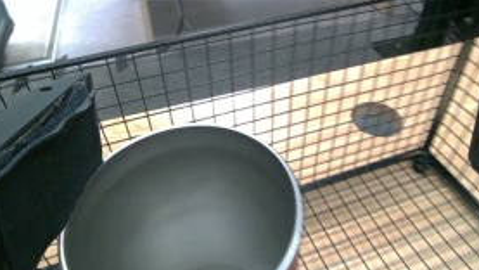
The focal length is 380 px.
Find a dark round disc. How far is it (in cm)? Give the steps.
Pixel: (377, 118)
Endpoints: (351, 119), (402, 119)
Apparent size = 402 - 351 = 51 px
Physical size ≈ 5.0 cm
Distance from the camera = focal length · physical size / apparent size = 380 · 5.0 / 51 = 37.3 cm
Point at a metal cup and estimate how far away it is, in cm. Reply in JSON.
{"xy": [182, 212], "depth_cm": 17.8}
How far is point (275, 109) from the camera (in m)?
0.382
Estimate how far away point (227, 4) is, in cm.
200.4
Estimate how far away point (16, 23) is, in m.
1.880
